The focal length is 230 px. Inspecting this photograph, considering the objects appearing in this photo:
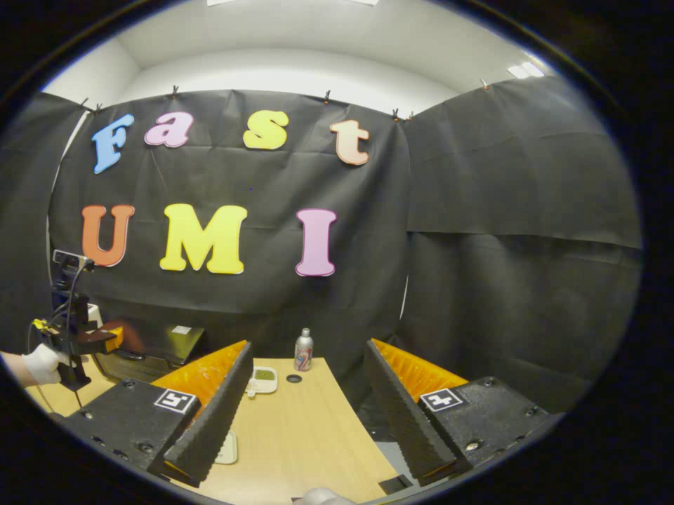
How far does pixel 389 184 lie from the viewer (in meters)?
0.959

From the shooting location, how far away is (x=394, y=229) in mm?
962

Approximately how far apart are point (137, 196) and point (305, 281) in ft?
2.618

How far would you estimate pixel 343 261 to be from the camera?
91.6cm

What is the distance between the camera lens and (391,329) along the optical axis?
0.975 meters

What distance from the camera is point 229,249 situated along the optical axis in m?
0.782

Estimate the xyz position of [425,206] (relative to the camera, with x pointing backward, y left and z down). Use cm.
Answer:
(-87.3, -37.5, -21.7)

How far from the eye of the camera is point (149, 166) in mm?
605

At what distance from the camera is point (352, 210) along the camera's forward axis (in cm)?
89.8

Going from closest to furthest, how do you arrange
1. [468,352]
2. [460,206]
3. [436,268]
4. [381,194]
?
[468,352]
[460,206]
[436,268]
[381,194]

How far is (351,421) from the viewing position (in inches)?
17.20

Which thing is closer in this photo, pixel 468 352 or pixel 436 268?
pixel 468 352

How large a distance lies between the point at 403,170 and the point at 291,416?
116.3 cm

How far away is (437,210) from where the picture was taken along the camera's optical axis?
80.3cm

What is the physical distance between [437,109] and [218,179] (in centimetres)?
102.7

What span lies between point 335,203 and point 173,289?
2.513 feet

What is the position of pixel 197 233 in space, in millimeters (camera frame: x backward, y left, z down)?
(-736, 531, -86)

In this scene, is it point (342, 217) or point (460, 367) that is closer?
point (460, 367)

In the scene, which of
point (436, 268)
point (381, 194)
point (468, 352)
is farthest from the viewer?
point (381, 194)

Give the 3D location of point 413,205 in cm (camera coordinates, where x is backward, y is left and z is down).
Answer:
(-94.5, -34.6, -23.5)

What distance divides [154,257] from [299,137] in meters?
0.830

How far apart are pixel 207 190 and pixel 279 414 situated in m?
0.919
